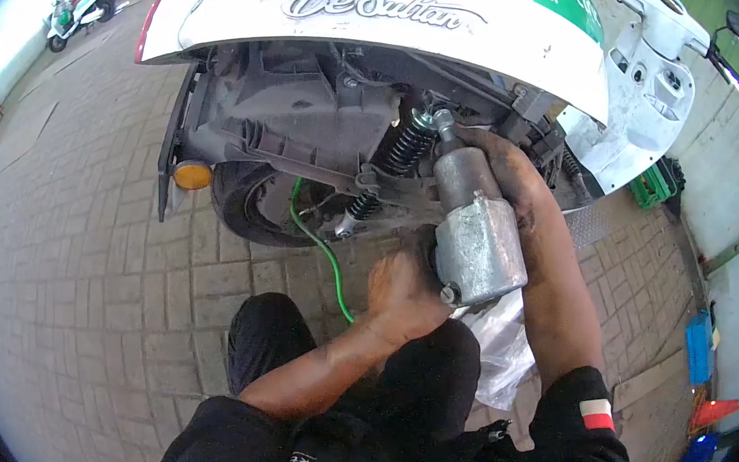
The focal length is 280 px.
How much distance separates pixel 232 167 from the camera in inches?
17.45

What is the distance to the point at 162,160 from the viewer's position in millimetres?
274

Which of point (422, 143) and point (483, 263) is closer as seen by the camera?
point (483, 263)

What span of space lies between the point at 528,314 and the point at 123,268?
3.850ft

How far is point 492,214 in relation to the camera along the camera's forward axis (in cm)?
21.7

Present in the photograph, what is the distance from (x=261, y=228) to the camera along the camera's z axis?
0.639m

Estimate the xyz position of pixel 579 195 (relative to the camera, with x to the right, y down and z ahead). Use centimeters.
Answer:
(71.3, -10.8, 74.7)

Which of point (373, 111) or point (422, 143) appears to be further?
point (422, 143)

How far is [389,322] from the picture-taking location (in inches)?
9.97

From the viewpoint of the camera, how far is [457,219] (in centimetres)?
23.5

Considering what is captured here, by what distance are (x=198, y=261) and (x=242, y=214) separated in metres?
0.411

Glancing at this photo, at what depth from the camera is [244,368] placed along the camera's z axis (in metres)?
0.489

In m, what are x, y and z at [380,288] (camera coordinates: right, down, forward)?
(0.011, 0.058, 0.277)

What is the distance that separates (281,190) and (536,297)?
47.6cm

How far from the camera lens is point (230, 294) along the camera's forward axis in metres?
0.815

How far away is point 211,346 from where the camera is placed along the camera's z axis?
70.8 cm

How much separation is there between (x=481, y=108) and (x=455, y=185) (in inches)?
5.16

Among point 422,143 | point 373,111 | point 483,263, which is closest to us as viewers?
point 483,263

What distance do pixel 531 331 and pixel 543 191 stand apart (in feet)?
0.582

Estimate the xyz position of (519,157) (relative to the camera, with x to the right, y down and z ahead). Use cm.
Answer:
(14.4, -6.9, 23.4)

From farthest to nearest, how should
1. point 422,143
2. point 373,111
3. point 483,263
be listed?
1. point 422,143
2. point 373,111
3. point 483,263

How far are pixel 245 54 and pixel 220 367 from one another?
0.806 meters
